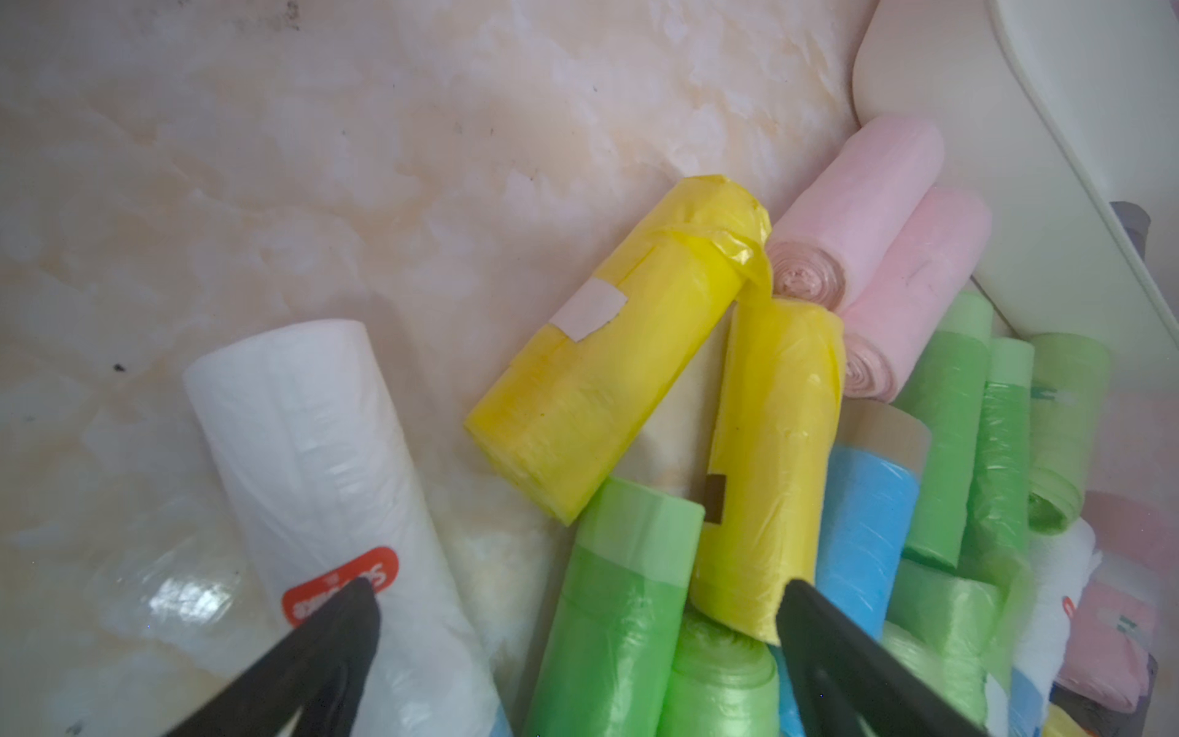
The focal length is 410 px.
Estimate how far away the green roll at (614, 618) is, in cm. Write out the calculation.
Physical span ≈ 4.1 cm
Edge pixels: (558, 603), (678, 635)
Span in the image = sqrt((678 - 558)^2 + (635 - 603)^2) = 124 px
Depth = focal length * physical span / span in the image = 410 * 4.1 / 124 = 13.6 cm
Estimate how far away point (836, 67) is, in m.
0.27
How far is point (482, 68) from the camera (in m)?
0.17
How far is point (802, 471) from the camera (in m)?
0.16
